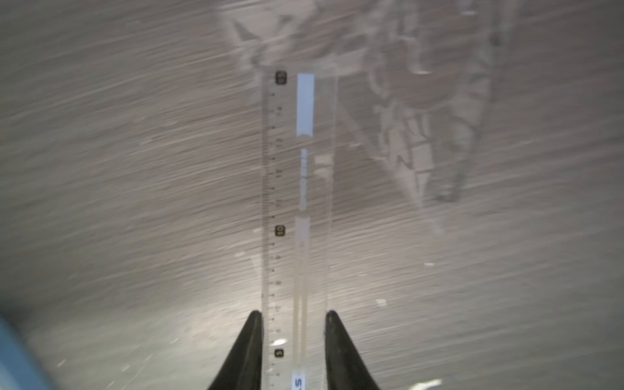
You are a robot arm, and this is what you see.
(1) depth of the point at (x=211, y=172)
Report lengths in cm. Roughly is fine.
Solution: 15 cm from the camera.
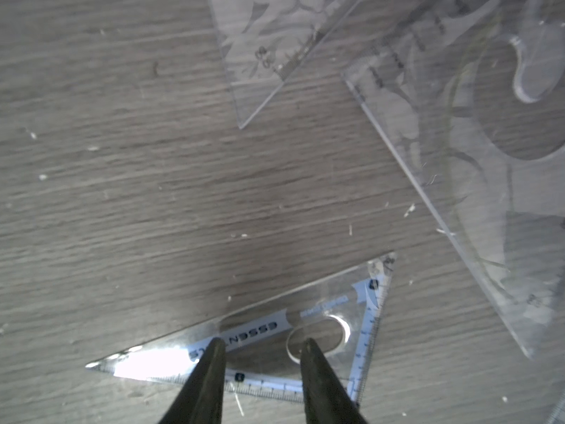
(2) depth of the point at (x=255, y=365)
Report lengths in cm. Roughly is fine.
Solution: 10 cm from the camera.
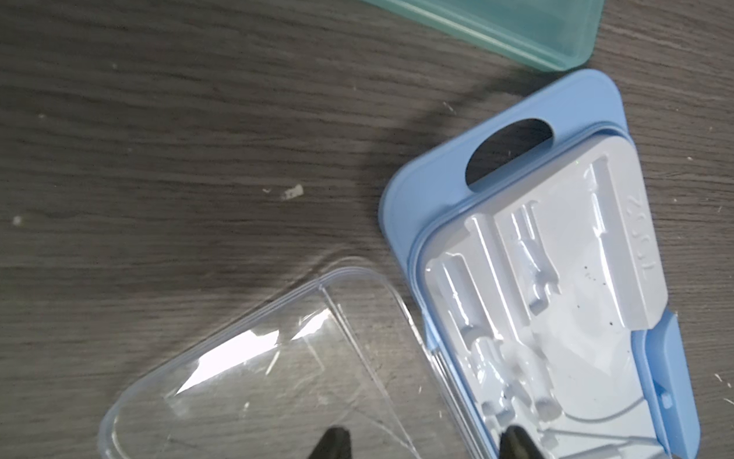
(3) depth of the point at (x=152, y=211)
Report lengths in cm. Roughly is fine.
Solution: 13 cm from the camera.
